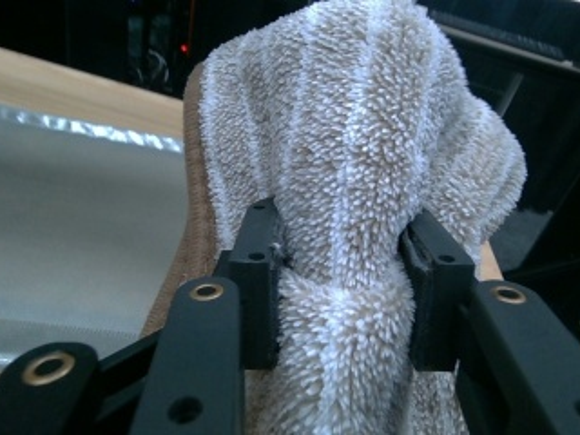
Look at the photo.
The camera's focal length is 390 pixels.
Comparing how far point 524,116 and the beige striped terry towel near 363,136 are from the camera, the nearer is the beige striped terry towel near 363,136.
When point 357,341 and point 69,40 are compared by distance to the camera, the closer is point 357,341.
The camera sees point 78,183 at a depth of 13 inches.
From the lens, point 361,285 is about 4 inches away.
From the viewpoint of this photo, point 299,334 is 3 inches away.
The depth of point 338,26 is 5 inches.
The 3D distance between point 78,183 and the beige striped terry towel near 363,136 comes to 12 inches.
